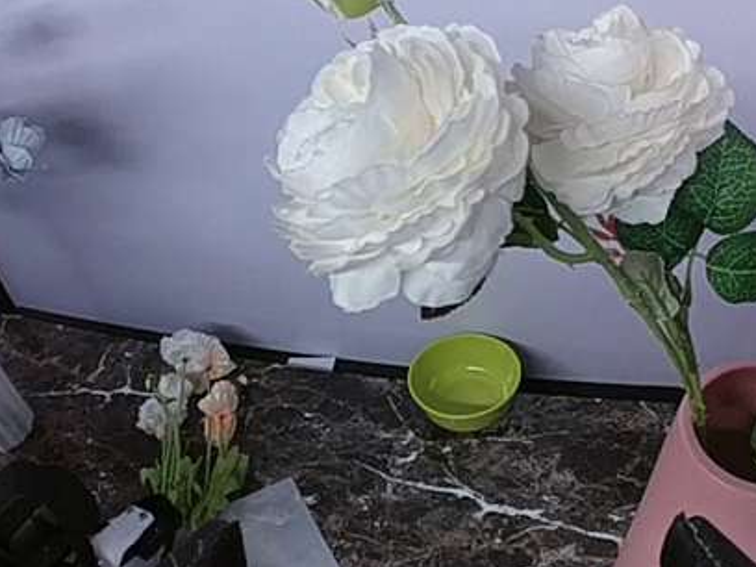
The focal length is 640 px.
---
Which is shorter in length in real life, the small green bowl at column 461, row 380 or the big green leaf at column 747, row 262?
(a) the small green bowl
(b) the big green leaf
(b) the big green leaf

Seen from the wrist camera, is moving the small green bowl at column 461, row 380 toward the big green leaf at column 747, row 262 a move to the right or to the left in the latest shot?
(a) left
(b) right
(b) right

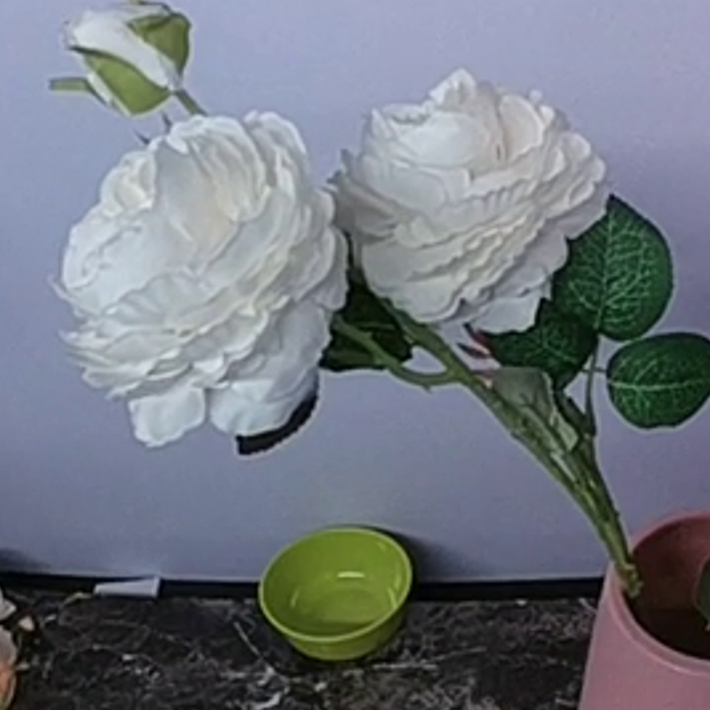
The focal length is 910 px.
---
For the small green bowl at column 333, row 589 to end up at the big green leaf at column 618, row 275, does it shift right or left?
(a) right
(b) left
(a) right

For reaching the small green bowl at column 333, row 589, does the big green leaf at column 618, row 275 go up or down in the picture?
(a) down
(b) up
(a) down

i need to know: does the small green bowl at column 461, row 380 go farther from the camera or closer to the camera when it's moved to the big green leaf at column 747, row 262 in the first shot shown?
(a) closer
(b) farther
(a) closer

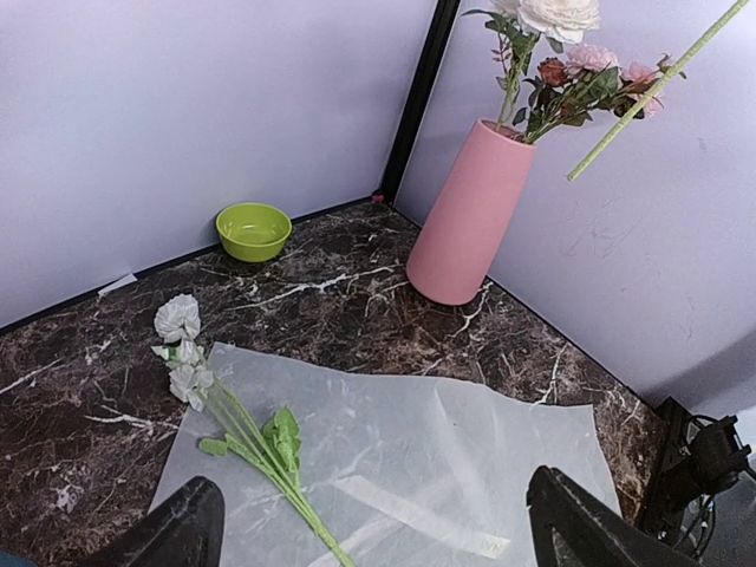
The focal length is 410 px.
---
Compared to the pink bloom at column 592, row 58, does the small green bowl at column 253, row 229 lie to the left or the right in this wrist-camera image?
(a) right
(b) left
(b) left

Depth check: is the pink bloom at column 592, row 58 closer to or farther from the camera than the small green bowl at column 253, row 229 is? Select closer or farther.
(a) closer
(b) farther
(a) closer

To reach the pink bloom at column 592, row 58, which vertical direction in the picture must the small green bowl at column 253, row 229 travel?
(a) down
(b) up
(b) up

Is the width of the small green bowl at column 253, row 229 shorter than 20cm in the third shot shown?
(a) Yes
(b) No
(a) Yes

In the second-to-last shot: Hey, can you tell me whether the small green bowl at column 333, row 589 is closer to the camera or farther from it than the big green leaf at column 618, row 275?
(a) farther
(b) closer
(a) farther

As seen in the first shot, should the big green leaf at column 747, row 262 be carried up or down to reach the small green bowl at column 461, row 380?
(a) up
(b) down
(b) down

